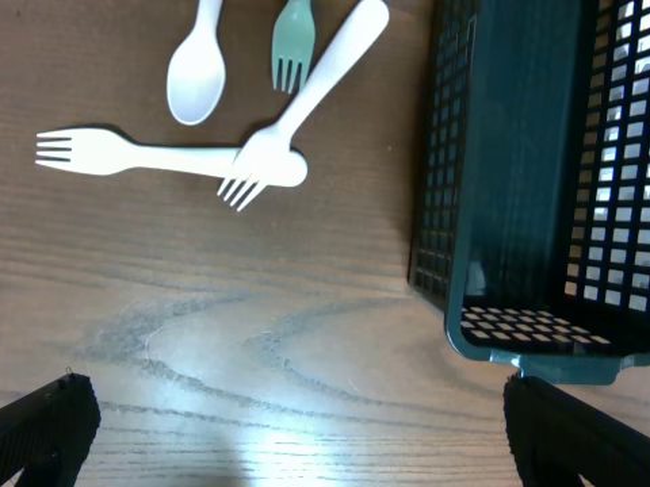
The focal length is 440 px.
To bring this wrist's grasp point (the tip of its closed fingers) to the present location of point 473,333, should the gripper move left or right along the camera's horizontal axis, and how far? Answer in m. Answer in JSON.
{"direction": "right", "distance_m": 0.085}

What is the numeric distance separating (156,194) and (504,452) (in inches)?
11.87

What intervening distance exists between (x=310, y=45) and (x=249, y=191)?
0.318 feet

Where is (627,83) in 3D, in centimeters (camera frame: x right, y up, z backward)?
(17.9, 9.5, -27.1)

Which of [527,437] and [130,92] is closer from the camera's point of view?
[527,437]

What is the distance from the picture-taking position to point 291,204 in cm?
28.0

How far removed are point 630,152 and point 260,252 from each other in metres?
0.226

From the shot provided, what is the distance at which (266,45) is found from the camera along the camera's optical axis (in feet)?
0.884

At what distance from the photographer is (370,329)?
298 millimetres

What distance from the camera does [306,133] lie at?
10.98 inches

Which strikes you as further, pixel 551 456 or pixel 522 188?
pixel 522 188

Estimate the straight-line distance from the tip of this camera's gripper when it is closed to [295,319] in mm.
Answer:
193

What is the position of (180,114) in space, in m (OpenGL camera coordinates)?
(-0.085, 0.076, -0.254)

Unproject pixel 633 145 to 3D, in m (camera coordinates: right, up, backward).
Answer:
(0.177, 0.057, -0.264)

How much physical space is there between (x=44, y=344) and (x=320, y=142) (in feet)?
0.694

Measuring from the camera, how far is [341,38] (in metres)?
0.273

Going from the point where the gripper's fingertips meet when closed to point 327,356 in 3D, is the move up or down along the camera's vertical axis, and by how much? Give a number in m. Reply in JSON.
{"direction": "down", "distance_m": 0.041}

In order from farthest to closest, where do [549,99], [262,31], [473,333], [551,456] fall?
[549,99]
[262,31]
[473,333]
[551,456]

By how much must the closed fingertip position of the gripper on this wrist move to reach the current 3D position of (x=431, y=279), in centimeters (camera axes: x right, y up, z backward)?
(6.8, 1.3, -16.1)

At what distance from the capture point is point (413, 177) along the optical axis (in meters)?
0.296

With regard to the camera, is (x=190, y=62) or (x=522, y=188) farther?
(x=522, y=188)

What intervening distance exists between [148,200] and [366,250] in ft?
0.465

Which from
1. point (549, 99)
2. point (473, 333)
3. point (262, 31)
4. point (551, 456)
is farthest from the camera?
point (549, 99)

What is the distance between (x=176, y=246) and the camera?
0.878 feet

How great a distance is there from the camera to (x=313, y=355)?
0.954 feet

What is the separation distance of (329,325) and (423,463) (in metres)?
0.122

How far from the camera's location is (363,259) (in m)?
0.293
